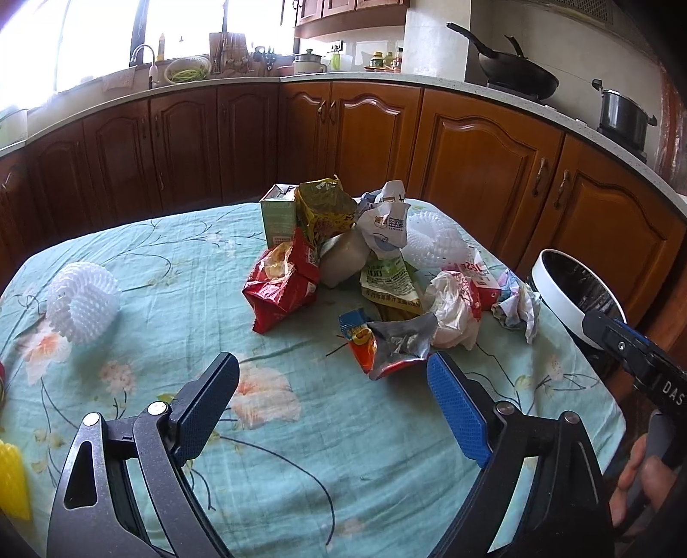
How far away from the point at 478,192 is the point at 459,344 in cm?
62.6

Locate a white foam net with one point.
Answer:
(81, 300)

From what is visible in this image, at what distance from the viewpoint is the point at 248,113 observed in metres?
1.144

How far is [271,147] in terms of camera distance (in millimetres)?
1346

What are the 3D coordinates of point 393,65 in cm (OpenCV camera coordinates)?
(33.9, -117.0, 104.6)

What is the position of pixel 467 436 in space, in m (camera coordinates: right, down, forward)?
(0.044, 0.050, 0.067)

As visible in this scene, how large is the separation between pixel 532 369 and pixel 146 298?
0.373 metres

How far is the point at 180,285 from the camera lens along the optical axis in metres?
0.240

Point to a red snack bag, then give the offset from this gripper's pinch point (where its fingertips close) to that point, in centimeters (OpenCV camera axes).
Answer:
(281, 287), offset (-3.5, -3.1, 6.1)

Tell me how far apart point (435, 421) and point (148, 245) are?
14.67 inches

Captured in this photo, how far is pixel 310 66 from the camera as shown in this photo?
1.181 meters

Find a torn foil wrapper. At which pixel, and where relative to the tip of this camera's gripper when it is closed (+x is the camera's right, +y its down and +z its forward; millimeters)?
[388,343], offset (37, 5, 34)

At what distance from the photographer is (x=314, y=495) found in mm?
113

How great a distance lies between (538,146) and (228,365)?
0.765 metres

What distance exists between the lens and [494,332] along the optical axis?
0.223 m

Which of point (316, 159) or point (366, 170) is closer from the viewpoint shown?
point (366, 170)

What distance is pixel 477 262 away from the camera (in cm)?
26.8

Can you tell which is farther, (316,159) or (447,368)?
(316,159)

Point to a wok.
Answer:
(515,73)

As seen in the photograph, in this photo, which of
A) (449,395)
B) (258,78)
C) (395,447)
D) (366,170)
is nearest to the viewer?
(449,395)

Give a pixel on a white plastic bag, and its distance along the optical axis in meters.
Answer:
(452,307), 0.184 meters

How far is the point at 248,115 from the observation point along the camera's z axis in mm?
1150

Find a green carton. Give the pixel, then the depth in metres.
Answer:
[278,214], 0.224 metres
